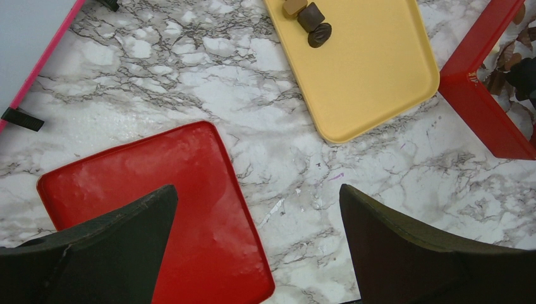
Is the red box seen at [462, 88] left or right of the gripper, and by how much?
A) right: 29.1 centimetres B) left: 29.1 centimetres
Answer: A) right: 29.1 centimetres
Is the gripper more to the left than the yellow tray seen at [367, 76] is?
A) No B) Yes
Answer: B) Yes
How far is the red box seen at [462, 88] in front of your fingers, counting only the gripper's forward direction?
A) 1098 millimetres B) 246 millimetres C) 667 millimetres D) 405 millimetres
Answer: B) 246 millimetres
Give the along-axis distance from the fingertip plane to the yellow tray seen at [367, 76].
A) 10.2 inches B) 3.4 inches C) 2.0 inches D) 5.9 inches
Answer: A) 10.2 inches
